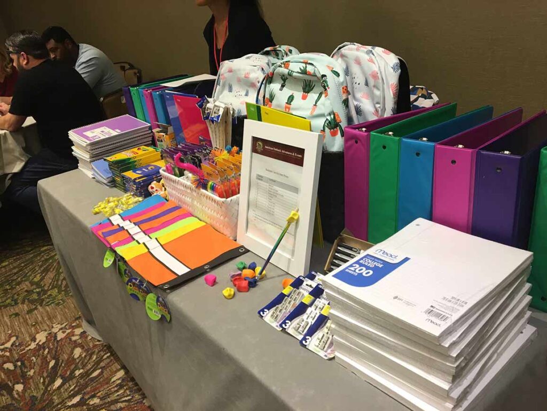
How far from the camera would you say the white and gray backpack at column 310, row 94 is? 1.48 metres
What would a ruler say the pink folder at column 361, row 169 is, lengthwise? 0.27 metres
Length of the green folder at column 391, row 168? 0.31 metres
Give me the width of the mead notebook paper pack at column 428, row 278, please. 0.23 metres
